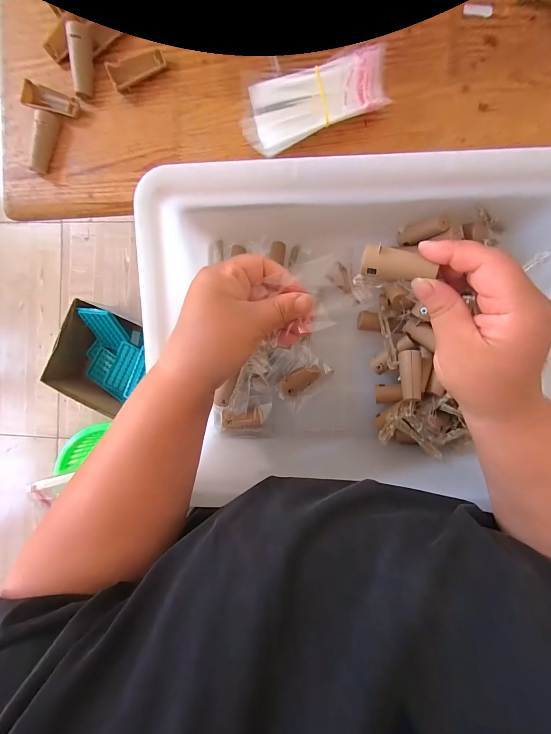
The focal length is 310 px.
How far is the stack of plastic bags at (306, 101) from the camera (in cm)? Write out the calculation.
Opposite edges: (242, 130), (383, 65)
Actual size: about 12.7 cm
Size in pixels = sqrt((383 - 242)^2 + (130 - 65)^2) = 155 px
Depth = focal length * actual size / size in pixels = 310 * 12.7 / 155 = 25.4 cm
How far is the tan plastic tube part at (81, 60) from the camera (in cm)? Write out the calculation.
Opposite edges: (77, 21), (86, 100)
Actual size: about 7.0 cm
Size in pixels = sqrt((86 - 77)^2 + (100 - 21)^2) = 80 px
Depth = focal length * actual size / size in pixels = 310 * 7.0 / 80 = 27.1 cm
